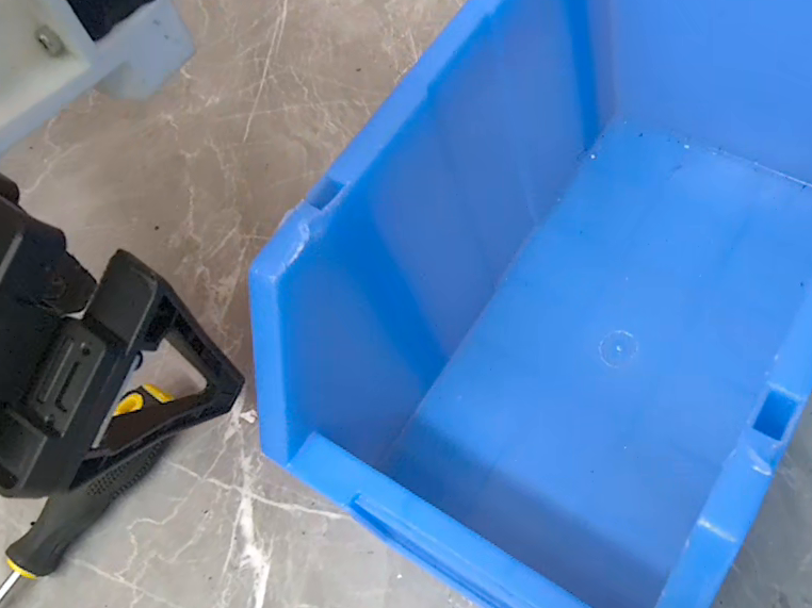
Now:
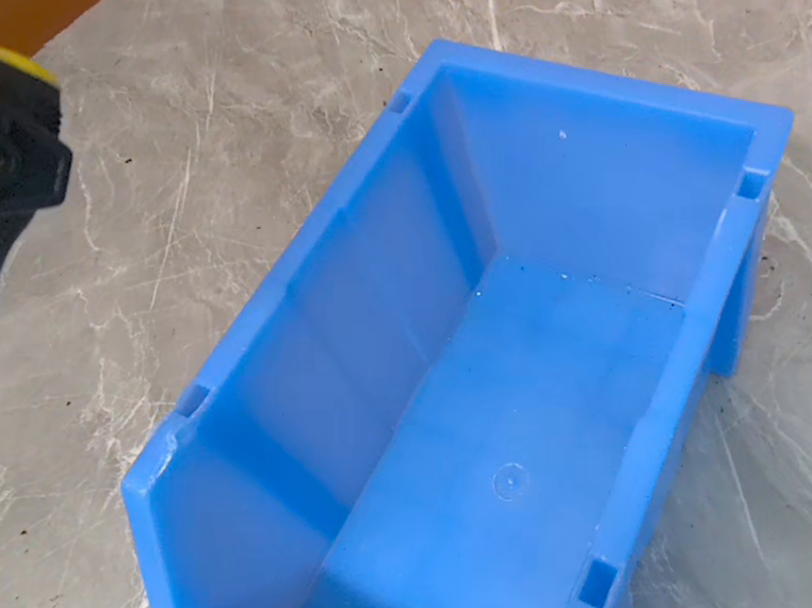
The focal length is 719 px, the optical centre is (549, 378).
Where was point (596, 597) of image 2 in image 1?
[773, 427]
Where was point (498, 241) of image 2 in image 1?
[619, 101]
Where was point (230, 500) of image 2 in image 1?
[348, 314]
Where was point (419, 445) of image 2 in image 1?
[523, 303]
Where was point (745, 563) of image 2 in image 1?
out of view
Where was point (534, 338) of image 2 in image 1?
[651, 206]
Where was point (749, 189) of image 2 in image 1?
out of view
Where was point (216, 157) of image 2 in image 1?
out of view
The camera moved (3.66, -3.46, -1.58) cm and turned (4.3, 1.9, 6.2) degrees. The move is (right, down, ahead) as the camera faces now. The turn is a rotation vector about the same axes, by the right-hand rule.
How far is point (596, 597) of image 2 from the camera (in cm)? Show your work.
In image 1: (773, 427)
Lens distortion: small, but non-square pixels can throw off triangulation
Depth ≈ 18.7 cm
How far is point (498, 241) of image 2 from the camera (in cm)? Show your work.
In image 1: (619, 101)
Lens distortion: small, but non-square pixels can throw off triangulation
Depth ≈ 37.5 cm
